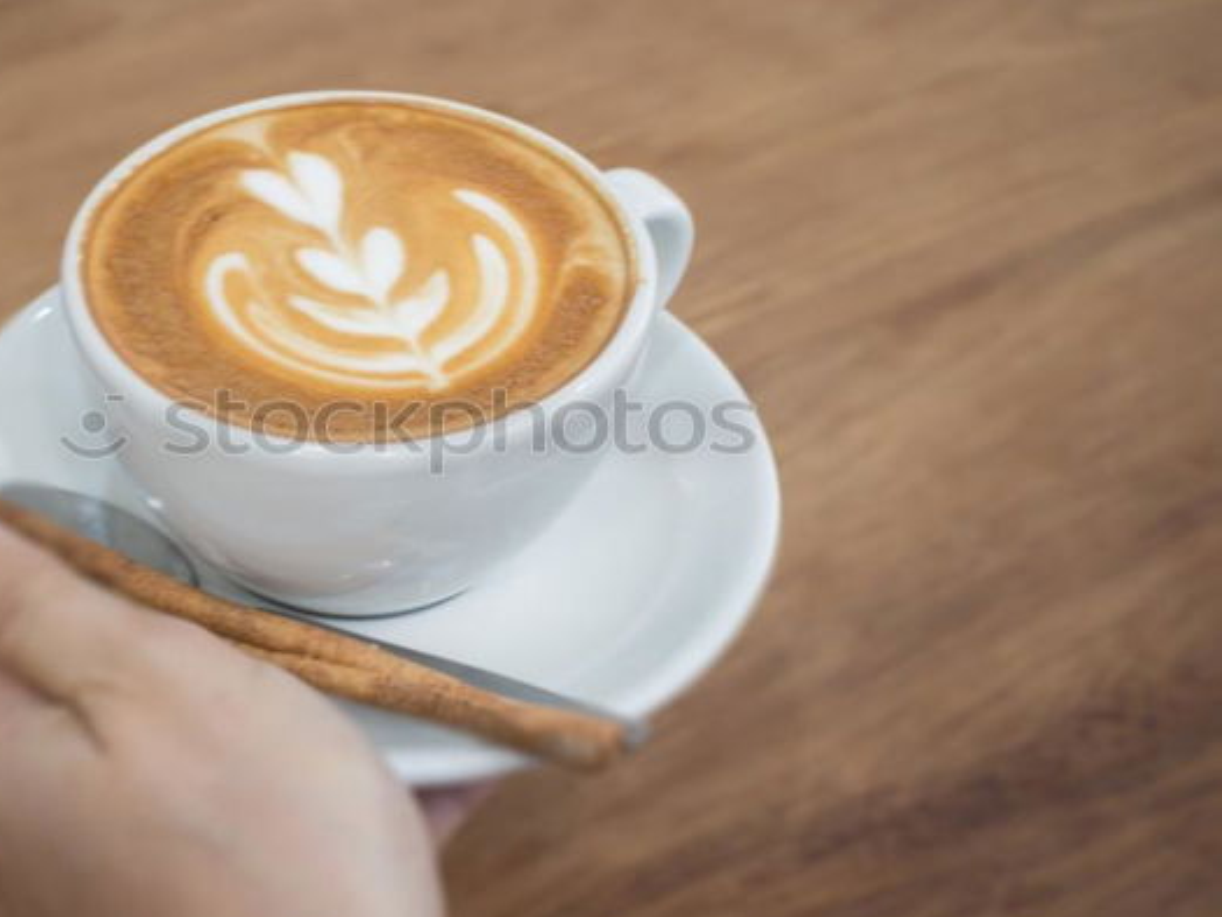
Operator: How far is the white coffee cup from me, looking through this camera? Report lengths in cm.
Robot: Around 36.8 cm.
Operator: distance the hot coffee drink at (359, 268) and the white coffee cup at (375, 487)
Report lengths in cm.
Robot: Around 5.3 cm.
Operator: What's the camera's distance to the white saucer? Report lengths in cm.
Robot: Around 41.0 cm.
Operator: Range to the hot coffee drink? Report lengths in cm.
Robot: Around 40.4 cm.
